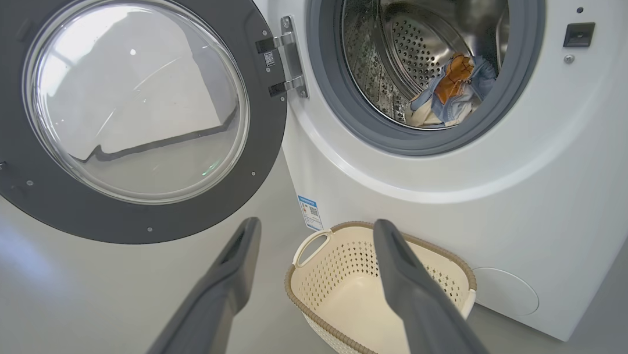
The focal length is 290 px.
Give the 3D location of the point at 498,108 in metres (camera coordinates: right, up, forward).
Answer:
(0.214, 0.079, 0.333)

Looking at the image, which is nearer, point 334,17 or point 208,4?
point 208,4

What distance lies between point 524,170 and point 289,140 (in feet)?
1.354

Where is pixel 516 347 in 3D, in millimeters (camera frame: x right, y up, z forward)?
(320, -269, 444)

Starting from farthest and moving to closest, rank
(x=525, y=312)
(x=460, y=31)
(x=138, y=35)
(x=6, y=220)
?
(x=6, y=220), (x=460, y=31), (x=525, y=312), (x=138, y=35)

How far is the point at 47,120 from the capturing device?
34.0 centimetres

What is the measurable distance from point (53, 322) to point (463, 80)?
103.6cm

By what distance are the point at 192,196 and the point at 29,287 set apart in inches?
30.27

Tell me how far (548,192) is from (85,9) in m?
0.587

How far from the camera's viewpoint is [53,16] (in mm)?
315

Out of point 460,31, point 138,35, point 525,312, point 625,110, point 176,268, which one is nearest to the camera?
point 625,110

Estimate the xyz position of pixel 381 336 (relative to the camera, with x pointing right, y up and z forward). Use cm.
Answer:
(12.0, -28.2, 50.3)

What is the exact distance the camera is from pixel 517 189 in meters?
0.351

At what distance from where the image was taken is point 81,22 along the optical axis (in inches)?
12.95

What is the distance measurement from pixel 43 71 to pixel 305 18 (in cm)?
35.4

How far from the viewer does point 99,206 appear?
40.3cm

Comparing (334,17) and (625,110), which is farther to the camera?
(334,17)

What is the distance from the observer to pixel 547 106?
0.988ft

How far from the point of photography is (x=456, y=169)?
41.1 centimetres

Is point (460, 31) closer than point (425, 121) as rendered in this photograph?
No

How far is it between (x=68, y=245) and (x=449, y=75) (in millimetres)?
1231

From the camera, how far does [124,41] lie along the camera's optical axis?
0.355 metres

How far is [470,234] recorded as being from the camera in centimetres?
43.1
